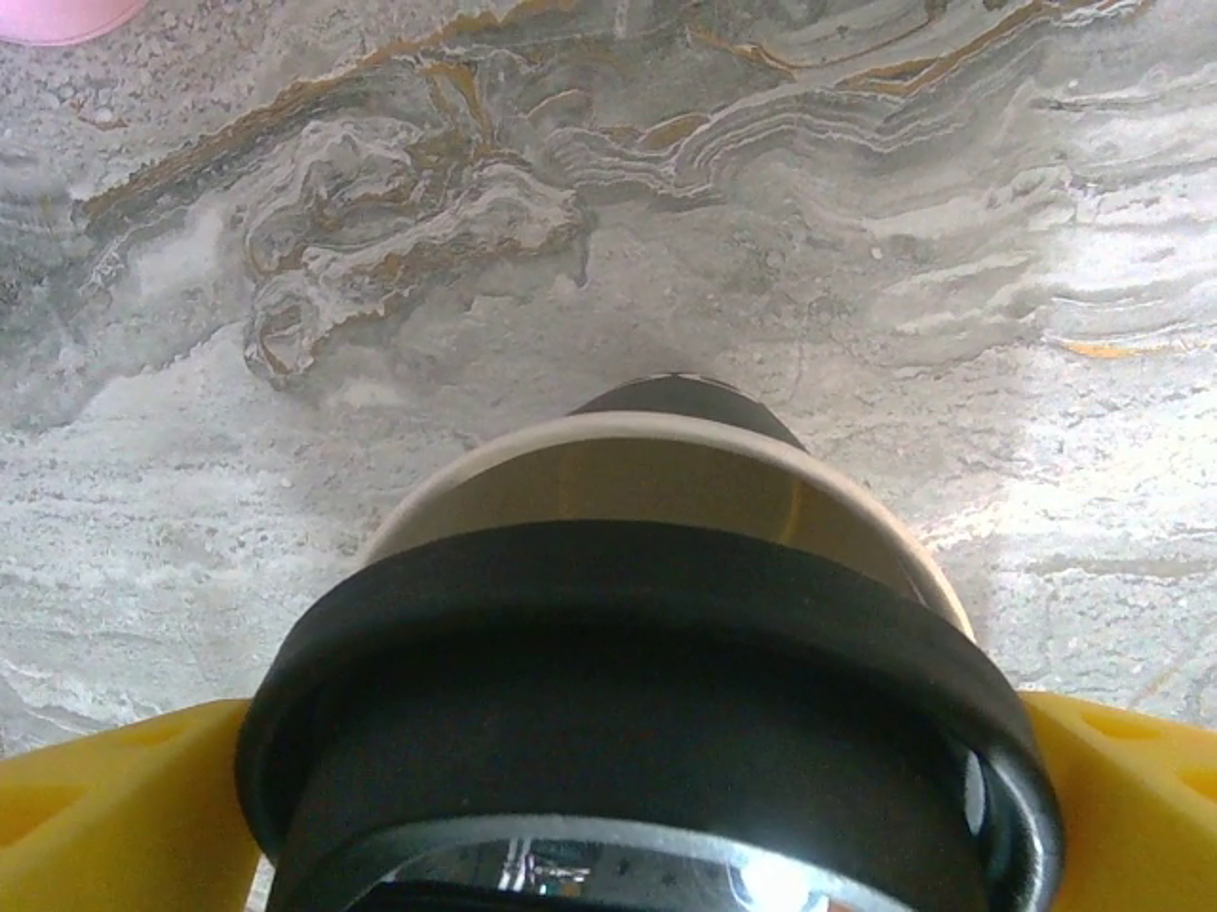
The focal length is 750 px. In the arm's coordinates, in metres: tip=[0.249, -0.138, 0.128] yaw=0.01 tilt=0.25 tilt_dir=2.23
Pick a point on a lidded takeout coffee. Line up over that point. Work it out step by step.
Lidded takeout coffee: at (647, 629)
Where the gripper would land: (693, 483)
Error right in the image: about 0.006 m, ignoring height (the point only appears left of the landing spot because of the viewpoint)
Error up in the image: about 0.028 m, ignoring height (the point only appears below the landing spot because of the viewpoint)
Image right, in the arm's axes = (cos(yaw), sin(yaw)) = (cos(0.01), sin(0.01)) = (1.000, 0.010)
Image up, in the arm's axes = (-sin(yaw), cos(yaw)) = (-0.010, 1.000)
Move = error right * image right + error up * image up = 0.006 * (1.000, 0.010) + 0.028 * (-0.010, 1.000) = (0.006, 0.028) m
Goal = tip + move = (0.249, -0.138) + (0.006, 0.028) = (0.255, -0.110) m
Length of the move = sqrt(0.006^2 + 0.028^2) = 0.029 m
Lined up before moving (within 0.02 m)? 0.029 >= 0.02, so no
